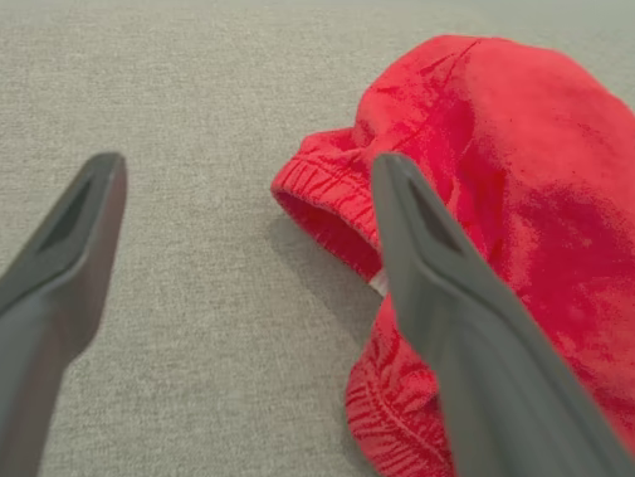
The shorts at (x=558, y=234) lies at roughly 7.8 in from the camera.
Between pixel (x=209, y=170) and pixel (x=356, y=154), the one more in the foreground is pixel (x=356, y=154).
Of pixel (x=504, y=415) and pixel (x=460, y=126), the camera is closer to pixel (x=504, y=415).
The distance between the lens and pixel (x=250, y=303) is 9.4 in.
Pixel (x=307, y=278) has a depth from the camera of 9.9 in.
